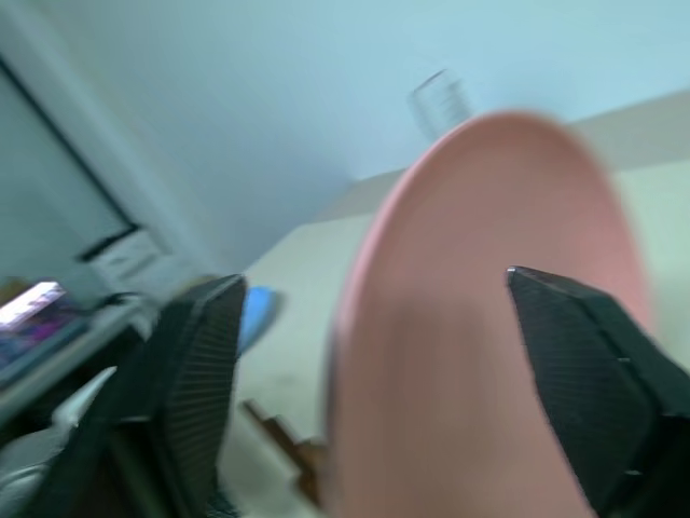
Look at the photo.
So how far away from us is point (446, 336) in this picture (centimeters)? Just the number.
10.3
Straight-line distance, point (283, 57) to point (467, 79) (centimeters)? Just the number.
40.9
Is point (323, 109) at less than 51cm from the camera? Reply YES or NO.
NO
